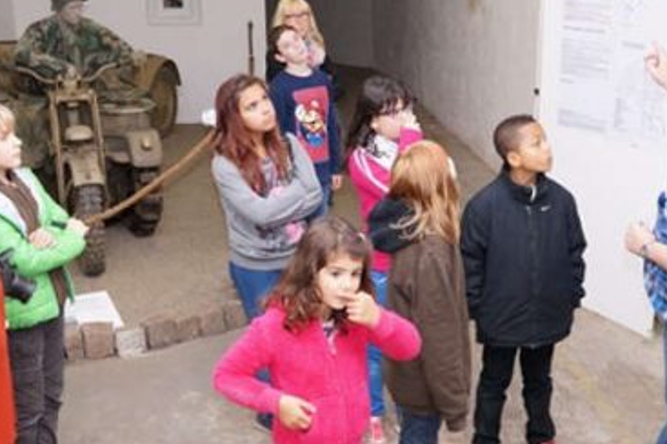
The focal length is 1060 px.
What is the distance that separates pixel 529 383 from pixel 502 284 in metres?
0.63

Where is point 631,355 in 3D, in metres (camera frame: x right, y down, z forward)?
(1.68, 0.75, 5.91)

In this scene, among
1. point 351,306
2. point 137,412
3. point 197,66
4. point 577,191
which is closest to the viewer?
point 351,306

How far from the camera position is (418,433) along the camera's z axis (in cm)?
377

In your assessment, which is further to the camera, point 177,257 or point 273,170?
point 177,257

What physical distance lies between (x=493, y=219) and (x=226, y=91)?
4.06ft

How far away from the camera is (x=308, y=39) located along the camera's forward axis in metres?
5.87

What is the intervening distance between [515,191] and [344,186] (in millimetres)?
4924

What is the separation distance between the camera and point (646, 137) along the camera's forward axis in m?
5.91

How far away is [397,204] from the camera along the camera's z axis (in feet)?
12.2

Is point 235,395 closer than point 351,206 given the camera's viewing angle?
Yes

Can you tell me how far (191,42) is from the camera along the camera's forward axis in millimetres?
10745

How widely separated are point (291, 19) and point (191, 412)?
218 cm

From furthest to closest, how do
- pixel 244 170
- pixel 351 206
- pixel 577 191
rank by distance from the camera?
pixel 351 206, pixel 577 191, pixel 244 170

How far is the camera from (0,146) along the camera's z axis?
3.83 meters

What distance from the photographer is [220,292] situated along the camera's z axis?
21.3ft

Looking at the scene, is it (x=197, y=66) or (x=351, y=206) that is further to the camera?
(x=197, y=66)

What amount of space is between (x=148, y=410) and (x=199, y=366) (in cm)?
54

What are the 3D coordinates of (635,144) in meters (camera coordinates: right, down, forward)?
(1.73, -0.44, 6.01)

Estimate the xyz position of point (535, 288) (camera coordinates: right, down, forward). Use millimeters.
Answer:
(809, 266, 4209)

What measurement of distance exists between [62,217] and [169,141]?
6.36m

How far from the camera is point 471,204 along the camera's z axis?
4.21 metres

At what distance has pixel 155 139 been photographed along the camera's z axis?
7589 millimetres
